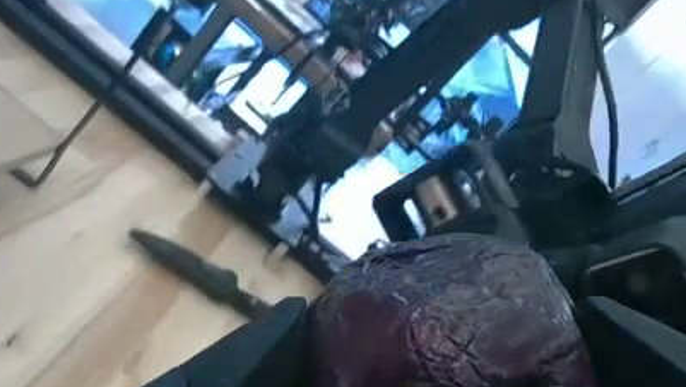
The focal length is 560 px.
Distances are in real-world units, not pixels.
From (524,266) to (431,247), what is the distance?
0.057ft

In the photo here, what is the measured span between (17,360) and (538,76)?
1.186ft

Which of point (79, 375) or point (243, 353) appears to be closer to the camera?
point (243, 353)

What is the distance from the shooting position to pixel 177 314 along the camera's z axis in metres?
0.446

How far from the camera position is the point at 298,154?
0.619 metres

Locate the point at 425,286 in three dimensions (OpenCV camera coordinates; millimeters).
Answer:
(14, 16, 92)

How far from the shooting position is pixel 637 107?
3702 millimetres

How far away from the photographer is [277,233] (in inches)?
25.16

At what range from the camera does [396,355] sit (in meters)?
0.084

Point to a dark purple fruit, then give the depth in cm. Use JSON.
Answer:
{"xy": [454, 362], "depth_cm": 8.1}

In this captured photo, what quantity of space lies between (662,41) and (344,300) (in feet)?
13.712

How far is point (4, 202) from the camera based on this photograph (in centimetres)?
41.5

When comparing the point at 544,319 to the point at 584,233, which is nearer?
the point at 544,319

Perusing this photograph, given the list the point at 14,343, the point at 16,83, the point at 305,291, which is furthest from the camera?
the point at 305,291

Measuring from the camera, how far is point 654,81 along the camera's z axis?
3.620 m

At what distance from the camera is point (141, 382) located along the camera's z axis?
1.210 feet

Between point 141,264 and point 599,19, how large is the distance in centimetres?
40.4

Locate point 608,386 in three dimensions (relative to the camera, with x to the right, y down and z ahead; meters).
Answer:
(0.045, 0.032, 0.087)
